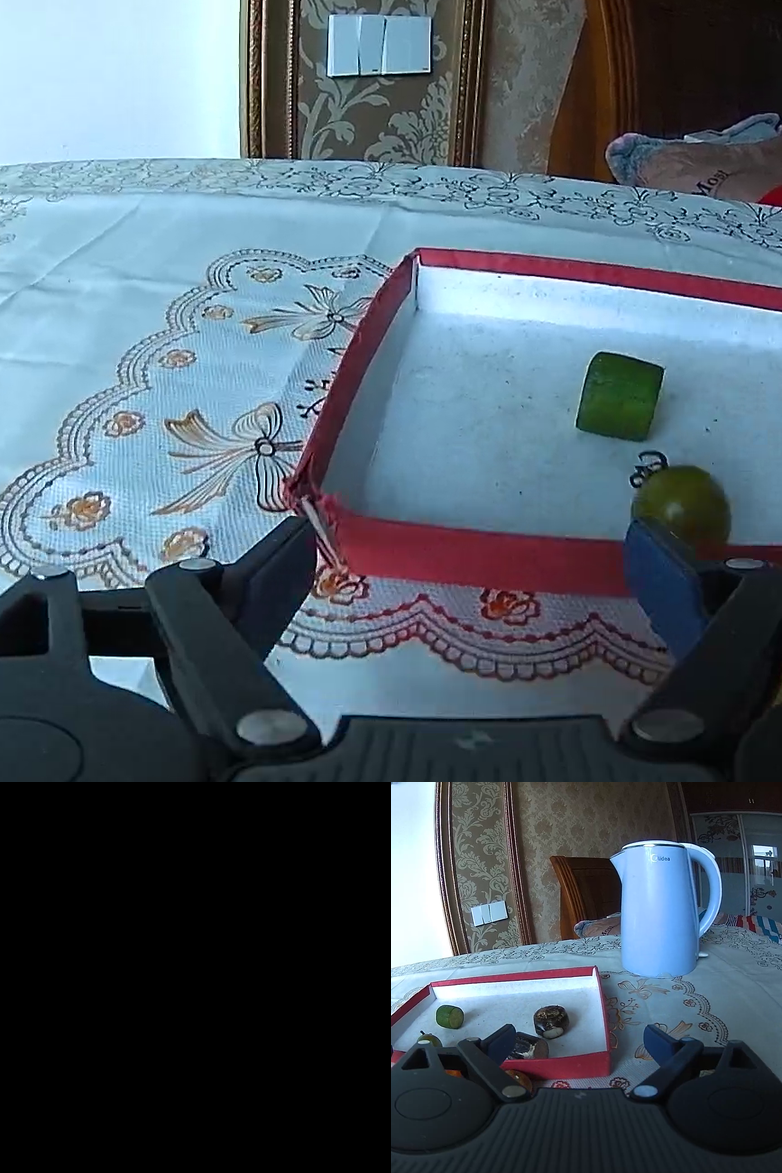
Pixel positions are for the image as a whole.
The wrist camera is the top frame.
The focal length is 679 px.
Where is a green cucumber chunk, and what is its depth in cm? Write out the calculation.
Position in the image: (619, 396)
Edges: (609, 438), (630, 356)
Size in the image = √((630 - 609)² + (438 - 356)²) = 85 px
Physical size ≈ 3.3 cm
Depth = focal length × physical size / size in the image = 679 × 3.3 / 85 = 26.4 cm
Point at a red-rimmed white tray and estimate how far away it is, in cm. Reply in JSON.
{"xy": [686, 288], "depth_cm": 34.7}
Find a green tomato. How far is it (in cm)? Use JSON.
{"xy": [682, 504], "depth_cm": 19.6}
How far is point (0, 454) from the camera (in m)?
0.23
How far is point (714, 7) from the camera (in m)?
1.35
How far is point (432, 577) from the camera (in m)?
0.20
